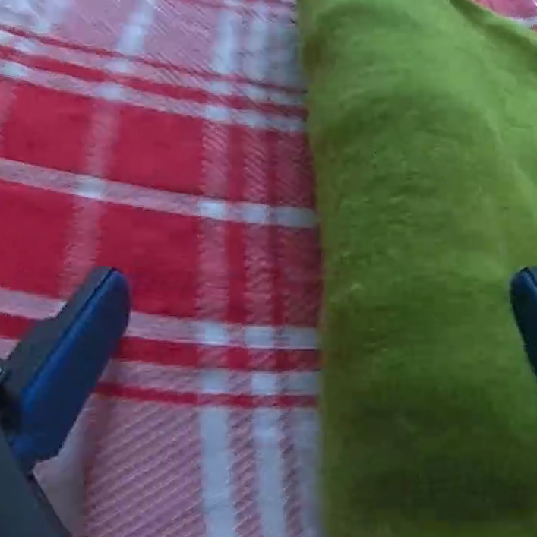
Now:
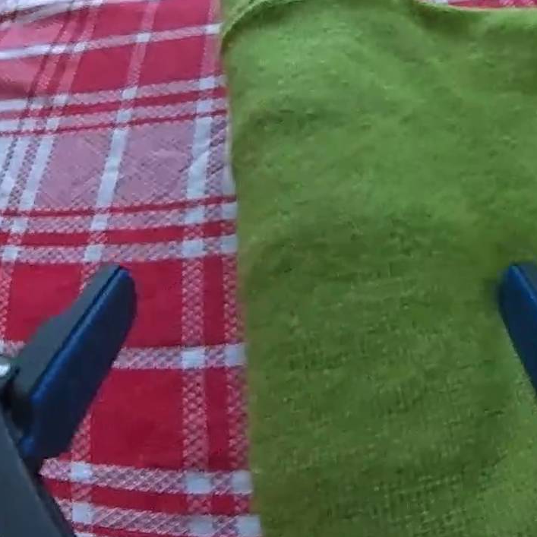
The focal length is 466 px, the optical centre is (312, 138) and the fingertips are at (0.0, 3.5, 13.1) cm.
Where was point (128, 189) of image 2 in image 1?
[153, 46]
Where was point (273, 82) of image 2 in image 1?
out of view
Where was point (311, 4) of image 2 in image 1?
out of view
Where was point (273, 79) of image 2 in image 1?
out of view
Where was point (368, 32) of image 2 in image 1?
out of view
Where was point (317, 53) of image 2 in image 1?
out of view
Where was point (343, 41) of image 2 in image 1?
out of view
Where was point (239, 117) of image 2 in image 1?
[322, 6]
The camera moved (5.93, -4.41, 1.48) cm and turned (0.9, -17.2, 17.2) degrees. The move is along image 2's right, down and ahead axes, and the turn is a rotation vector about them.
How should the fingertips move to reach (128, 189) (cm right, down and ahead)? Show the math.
Same point in image 1: (153, 46)
Lens distortion: large, but it mostly cancels out here
With the camera's turn undone = (153, 46) rotated by (-0.9, 17.2, -17.2) degrees = (279, 87)
Parallax in x = 279 − 128 = 151 px
Pixels from centre = 279 − 312 = -33 px
Depth = (focal length × move right − pixels from centre × move ahead) ÷ parallax = (466 × 5.93 − (-33) × 1.48) ÷ 151 = (2763.38 − (-48.84)) ÷ 151 = 2812.22 ÷ 151 = 18.6 cm
Right of the camera ≈ -7.8 cm
Down from the camera ≈ 2.2 cm
From the fingertips = (right, down, depth) − fingertips = (-7.8, 2.2, 18.6) − (0.0, 3.5, 13.1) = (-7.8, -1.3, 5.5) cm
Between the fingers? no
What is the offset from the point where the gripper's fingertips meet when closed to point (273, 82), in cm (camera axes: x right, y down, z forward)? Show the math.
Same point in image 1: out of view, so can't triangulate
Estimated depth ≈ 16.1 cm
Right of the camera = (x − centre x) × depth ÷ focal length = (273 − 312) × 16.1 ÷ 466 = -1.3 cm
Down from the camera = (y − centre y) × depth ÷ focal length = (82 − 138) × 16.1 ÷ 466 = -1.9 cm
From the fingertips = (right, down, depth) − fingertips = (-1.3, -1.9, 16.1) − (0.0, 3.5, 13.1) = (-1.3, -5.4, 3.0) cm
Between the fingers? no
